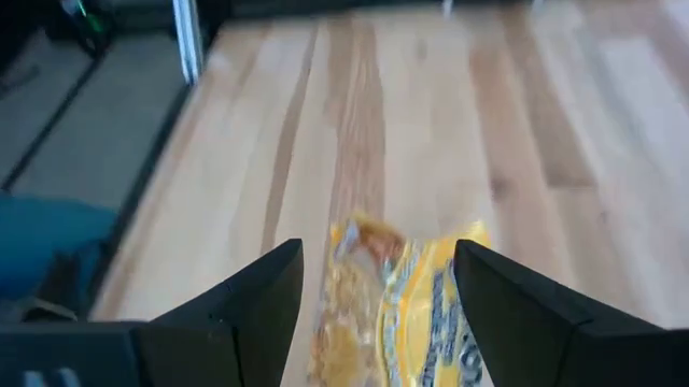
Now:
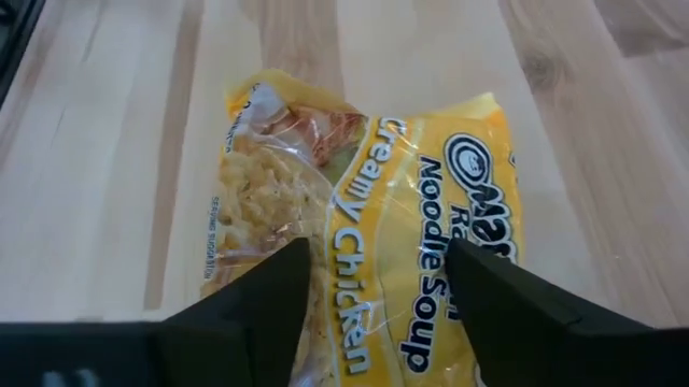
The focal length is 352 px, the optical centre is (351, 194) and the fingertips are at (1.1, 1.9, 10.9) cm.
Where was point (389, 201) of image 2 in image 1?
[411, 312]
